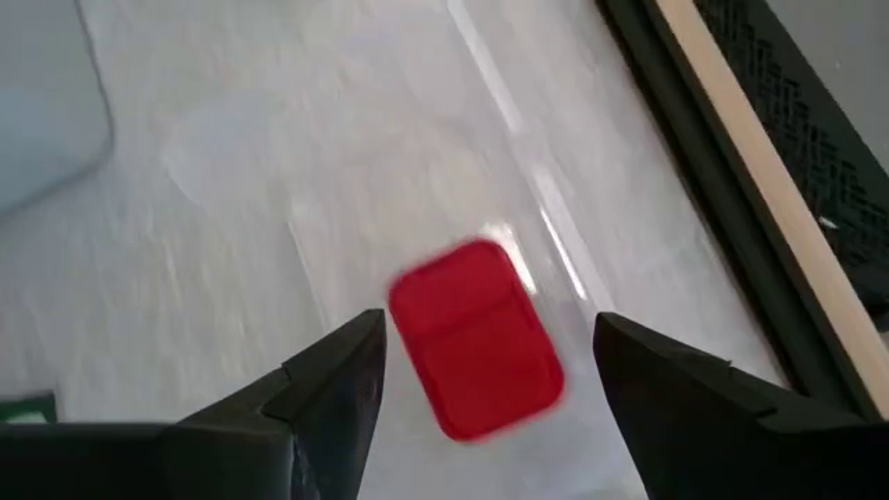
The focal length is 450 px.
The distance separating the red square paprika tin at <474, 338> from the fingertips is 46 mm.
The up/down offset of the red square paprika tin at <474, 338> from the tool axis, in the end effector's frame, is 25 mm down.
